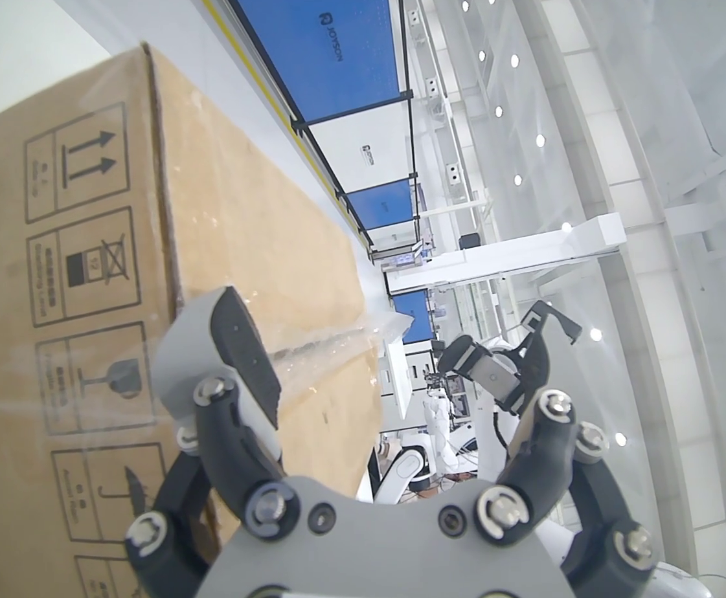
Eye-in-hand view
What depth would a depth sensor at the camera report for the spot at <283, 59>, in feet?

7.8 ft.

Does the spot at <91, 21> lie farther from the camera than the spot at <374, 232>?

Nope.

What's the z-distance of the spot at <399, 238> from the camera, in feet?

21.2 ft.

